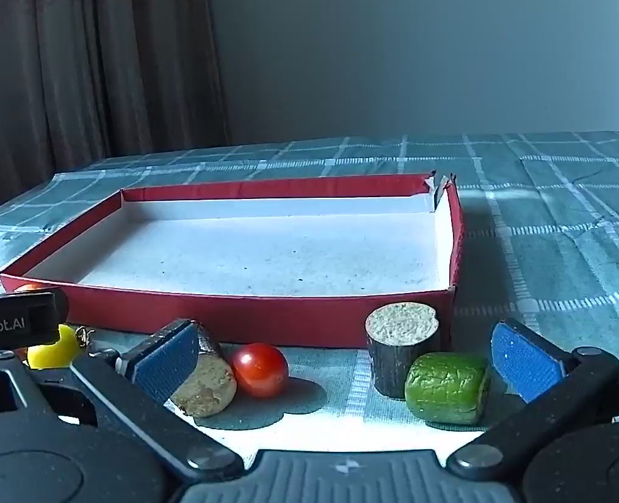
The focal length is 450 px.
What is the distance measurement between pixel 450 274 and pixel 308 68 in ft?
3.878

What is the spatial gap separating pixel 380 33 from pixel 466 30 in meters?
0.242

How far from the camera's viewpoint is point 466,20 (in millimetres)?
1033

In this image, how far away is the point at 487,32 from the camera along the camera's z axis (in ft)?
3.351

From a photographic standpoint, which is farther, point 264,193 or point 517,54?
point 517,54

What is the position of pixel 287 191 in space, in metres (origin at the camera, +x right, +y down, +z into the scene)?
(-0.020, -0.055, 0.415)

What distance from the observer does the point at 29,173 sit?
93.7 cm

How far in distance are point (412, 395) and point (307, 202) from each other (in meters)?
0.259

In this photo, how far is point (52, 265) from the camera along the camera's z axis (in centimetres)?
34.9

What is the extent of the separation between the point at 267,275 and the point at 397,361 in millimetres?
154

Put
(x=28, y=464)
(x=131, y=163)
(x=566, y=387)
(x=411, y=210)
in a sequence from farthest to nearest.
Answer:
1. (x=131, y=163)
2. (x=411, y=210)
3. (x=566, y=387)
4. (x=28, y=464)

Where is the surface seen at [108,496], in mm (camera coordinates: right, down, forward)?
(-26, 32, 49)

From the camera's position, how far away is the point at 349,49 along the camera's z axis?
3.962ft

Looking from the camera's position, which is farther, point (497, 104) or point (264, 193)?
point (497, 104)

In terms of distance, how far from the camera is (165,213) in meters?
0.446

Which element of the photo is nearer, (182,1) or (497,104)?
(497,104)

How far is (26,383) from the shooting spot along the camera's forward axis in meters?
0.075

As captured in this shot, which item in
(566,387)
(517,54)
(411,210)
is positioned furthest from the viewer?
(517,54)

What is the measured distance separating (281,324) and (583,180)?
1.230ft

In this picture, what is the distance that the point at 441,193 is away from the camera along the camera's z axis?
376 mm

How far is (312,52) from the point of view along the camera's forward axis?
4.110ft

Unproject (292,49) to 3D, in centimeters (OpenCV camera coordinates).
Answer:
(-6.0, -60.2, 127.8)

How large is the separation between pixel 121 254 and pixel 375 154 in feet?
1.170
